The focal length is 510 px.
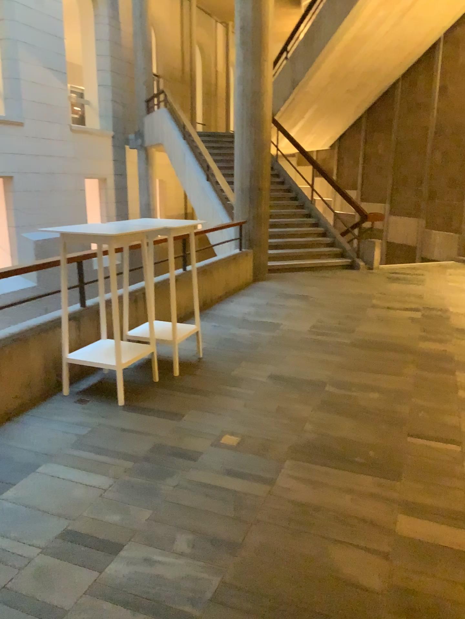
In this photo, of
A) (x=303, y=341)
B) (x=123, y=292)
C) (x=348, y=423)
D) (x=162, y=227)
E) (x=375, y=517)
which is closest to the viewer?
(x=375, y=517)

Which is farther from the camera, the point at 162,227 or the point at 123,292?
the point at 123,292

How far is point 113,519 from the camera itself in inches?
91.3

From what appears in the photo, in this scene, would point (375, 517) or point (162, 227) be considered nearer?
point (375, 517)

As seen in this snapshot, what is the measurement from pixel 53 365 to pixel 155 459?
1.31 m

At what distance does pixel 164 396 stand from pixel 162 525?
1398 mm

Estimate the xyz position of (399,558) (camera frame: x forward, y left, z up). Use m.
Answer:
(2.09, -0.68, -1.04)

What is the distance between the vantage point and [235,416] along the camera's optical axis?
3369mm

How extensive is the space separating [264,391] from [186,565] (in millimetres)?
1790

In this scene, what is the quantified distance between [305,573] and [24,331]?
2.38 m

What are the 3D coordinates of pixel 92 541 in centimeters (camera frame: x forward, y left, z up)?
(218, 59, -101)

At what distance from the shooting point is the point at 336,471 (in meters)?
2.72

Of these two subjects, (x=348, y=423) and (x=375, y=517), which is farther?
(x=348, y=423)

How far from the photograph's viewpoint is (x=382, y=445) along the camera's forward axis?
9.87ft

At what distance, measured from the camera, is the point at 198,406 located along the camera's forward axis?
11.5 ft

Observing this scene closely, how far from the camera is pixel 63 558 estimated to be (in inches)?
82.2

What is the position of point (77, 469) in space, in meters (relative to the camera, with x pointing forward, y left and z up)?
(2.73, 0.82, -0.88)

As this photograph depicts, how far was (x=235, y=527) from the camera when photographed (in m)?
2.28

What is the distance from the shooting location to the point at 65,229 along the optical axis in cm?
321

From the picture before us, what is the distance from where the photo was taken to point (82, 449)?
293cm

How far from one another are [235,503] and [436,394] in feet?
6.46

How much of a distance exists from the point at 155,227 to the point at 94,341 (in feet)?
3.84

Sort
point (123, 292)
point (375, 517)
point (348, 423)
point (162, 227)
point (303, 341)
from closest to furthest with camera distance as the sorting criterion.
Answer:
point (375, 517)
point (348, 423)
point (162, 227)
point (123, 292)
point (303, 341)
